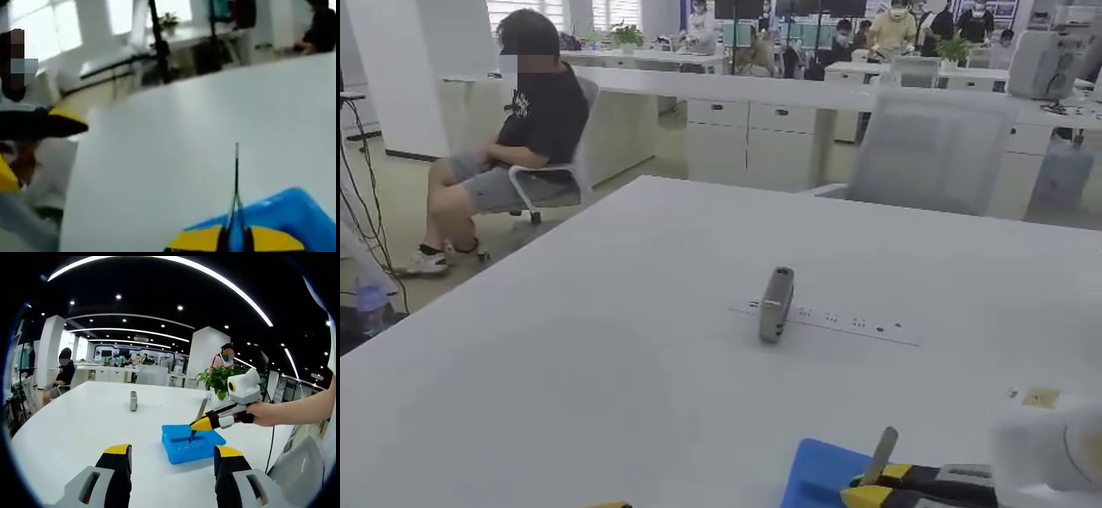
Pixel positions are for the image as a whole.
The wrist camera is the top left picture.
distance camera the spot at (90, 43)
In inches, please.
151.8in
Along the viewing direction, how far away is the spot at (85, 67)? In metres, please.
0.839m
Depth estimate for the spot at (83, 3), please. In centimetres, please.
352.6cm
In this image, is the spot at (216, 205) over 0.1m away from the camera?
yes
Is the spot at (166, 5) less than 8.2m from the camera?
yes
